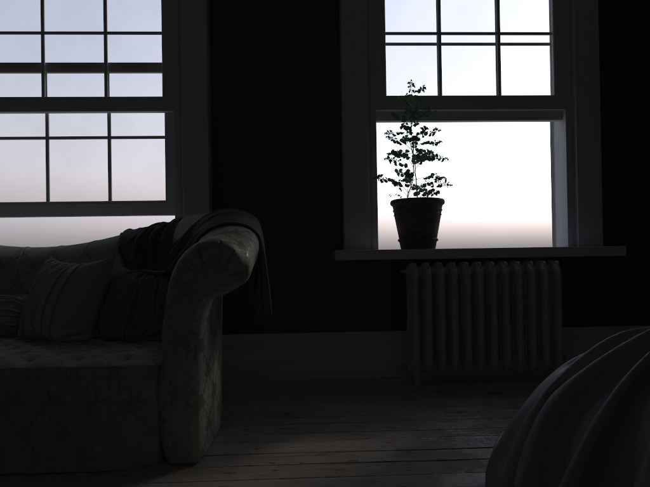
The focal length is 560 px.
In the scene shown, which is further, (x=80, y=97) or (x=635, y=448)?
(x=80, y=97)

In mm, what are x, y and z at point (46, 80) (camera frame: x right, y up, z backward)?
(-1928, 1205, -3897)

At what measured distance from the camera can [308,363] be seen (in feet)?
13.1

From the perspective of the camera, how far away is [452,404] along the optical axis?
10.6 feet

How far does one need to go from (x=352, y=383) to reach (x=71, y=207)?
2.30 meters

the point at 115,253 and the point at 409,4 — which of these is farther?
the point at 409,4

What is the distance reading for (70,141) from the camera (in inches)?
156

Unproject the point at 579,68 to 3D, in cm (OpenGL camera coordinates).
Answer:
(181, 132, -400)

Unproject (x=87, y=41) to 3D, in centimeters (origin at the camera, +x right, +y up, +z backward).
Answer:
(-165, 148, -391)

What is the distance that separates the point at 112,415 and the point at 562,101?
355 centimetres

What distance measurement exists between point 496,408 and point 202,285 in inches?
72.1

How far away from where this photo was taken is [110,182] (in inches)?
156

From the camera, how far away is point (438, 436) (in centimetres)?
267

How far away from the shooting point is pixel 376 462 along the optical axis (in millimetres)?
2351

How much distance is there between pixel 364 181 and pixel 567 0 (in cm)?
196

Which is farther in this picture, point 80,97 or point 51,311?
point 80,97

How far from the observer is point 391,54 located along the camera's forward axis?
4002mm

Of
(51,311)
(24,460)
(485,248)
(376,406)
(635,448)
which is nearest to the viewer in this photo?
(635,448)

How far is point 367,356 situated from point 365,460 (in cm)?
168

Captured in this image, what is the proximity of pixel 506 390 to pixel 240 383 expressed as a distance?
69.5 inches

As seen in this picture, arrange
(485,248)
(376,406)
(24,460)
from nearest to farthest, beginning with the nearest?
(24,460) < (376,406) < (485,248)

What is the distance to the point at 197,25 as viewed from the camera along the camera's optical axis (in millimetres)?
3890

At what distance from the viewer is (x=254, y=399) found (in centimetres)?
344
